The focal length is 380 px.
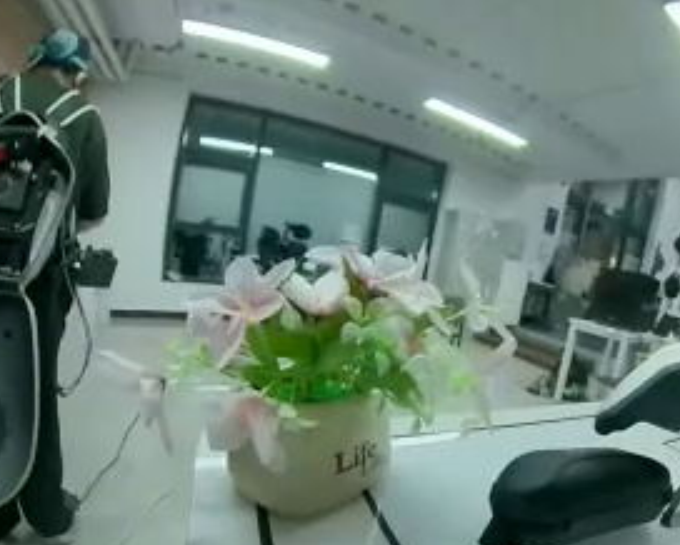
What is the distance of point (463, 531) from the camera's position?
215 millimetres

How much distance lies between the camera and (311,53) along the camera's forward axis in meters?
3.208

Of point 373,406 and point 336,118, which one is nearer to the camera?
point 373,406

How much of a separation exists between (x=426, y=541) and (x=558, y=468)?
103 mm

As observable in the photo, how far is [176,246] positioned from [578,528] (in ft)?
16.633

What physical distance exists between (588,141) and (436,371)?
15.334 ft

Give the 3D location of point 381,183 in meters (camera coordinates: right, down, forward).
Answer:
(0.502, -1.180, 5.186)

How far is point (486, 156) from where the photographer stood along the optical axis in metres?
5.123

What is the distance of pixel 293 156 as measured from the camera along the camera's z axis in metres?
4.980

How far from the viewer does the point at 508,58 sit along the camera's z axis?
9.800 ft

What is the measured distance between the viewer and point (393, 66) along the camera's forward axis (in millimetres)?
3744

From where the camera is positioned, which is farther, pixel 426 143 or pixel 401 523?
pixel 426 143

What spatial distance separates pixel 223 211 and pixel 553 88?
3810mm

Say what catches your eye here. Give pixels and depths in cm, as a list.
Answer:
- case [583,491]: 16.9 cm

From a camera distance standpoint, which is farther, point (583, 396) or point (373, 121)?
point (373, 121)

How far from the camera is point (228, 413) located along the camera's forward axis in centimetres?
22.8

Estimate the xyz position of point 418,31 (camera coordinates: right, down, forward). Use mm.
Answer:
(492, -2060, 3068)

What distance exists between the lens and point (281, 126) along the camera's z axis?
4934 millimetres
